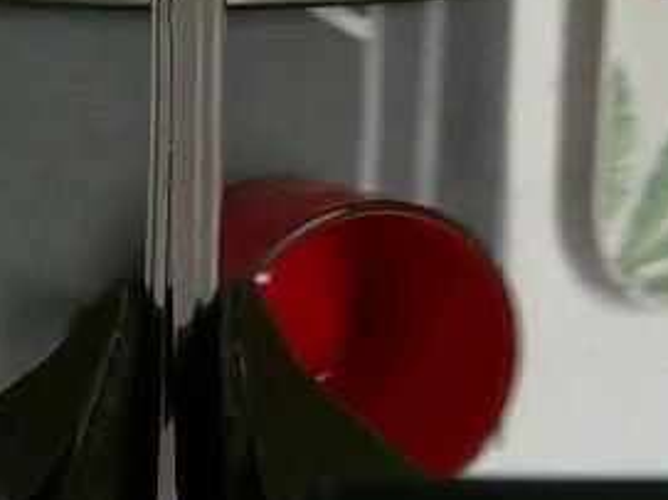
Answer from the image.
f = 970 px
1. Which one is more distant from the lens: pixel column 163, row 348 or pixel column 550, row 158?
pixel column 550, row 158
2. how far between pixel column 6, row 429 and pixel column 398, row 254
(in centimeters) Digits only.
21.7
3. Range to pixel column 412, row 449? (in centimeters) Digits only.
28.1
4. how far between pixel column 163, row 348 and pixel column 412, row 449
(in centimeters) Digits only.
16.7
